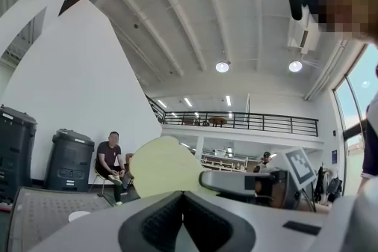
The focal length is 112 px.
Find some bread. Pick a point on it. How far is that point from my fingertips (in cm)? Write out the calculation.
Where the fingertips would meet: at (186, 189), depth: about 11.0 cm
Bread: at (163, 167), depth: about 17.4 cm
Ahead = object depth - fingertip depth = 17.4 - 11.0 = 6.4 cm
Right of the fingertips: about -3.3 cm
Down from the fingertips: about -0.6 cm
Total distance = sqrt(ahead^2 + right^2 + down^2) = sqrt(6.4^2 + (-3.3)^2 + (-0.6)^2) = 7.2 cm
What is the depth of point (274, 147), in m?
4.49
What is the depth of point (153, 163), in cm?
17.6
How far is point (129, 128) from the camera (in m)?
2.77
